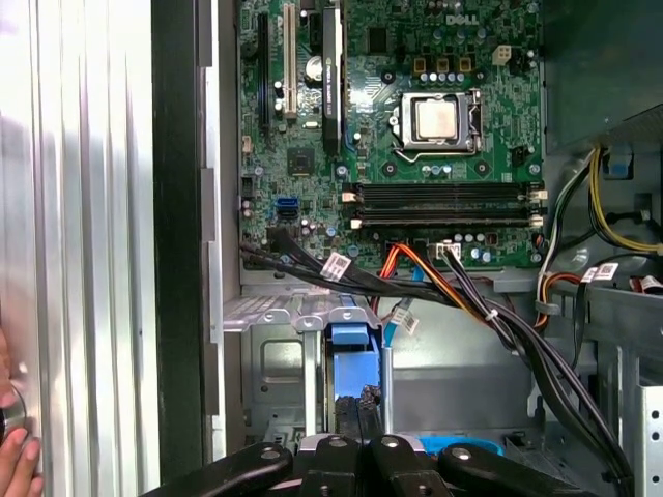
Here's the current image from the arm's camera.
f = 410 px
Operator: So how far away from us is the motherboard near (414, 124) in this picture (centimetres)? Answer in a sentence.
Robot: From the viewpoint of this photo, the motherboard near (414, 124) is 32.6 cm away.
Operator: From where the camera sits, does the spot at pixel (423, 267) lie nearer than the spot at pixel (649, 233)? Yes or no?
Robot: yes
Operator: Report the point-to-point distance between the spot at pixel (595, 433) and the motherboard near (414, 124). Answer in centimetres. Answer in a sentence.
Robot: The motherboard near (414, 124) lies at a distance from the spot at pixel (595, 433) of about 24.0 cm.
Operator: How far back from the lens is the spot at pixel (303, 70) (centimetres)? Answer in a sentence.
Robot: From the viewpoint of this photo, the spot at pixel (303, 70) is 32.6 cm away.
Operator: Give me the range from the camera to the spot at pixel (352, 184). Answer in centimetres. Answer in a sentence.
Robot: From the lens, the spot at pixel (352, 184) is about 31.3 cm away.
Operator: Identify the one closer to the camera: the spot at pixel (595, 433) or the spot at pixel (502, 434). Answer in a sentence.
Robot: Of the spot at pixel (595, 433) and the spot at pixel (502, 434), the lower depth value goes to the spot at pixel (595, 433).
